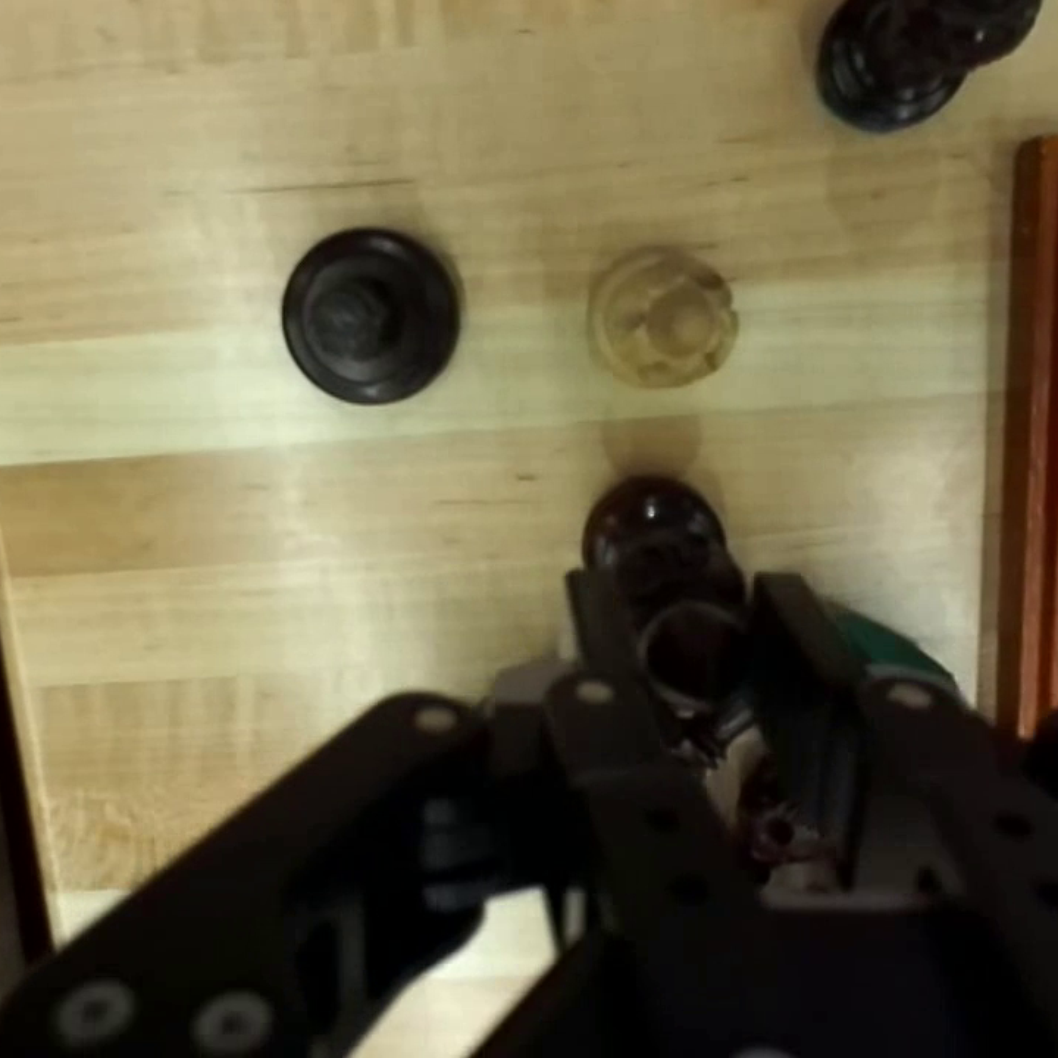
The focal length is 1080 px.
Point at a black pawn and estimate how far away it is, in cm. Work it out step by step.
Pixel: (368, 306)
Edges: (282, 316), (459, 316)
Size in pixels = 459 - 282 = 177 px
Physical size: about 3.5 cm
Distance = focal length * physical size / size in pixels = 1080 * 3.5 / 177 = 21.4 cm
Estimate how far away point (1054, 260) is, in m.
0.205
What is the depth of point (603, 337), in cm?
20.8
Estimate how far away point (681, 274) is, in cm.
17.5
